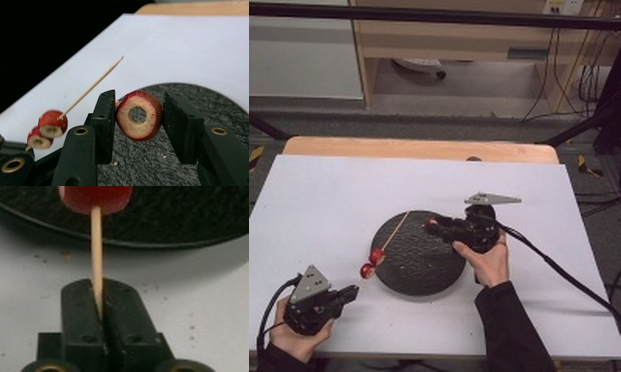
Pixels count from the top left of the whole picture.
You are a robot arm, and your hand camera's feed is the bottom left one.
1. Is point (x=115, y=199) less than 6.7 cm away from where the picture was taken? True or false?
false
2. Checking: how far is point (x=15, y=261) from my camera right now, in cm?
around 17.2 cm
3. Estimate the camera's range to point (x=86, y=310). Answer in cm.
around 9.0 cm
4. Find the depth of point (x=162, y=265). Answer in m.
around 0.193 m
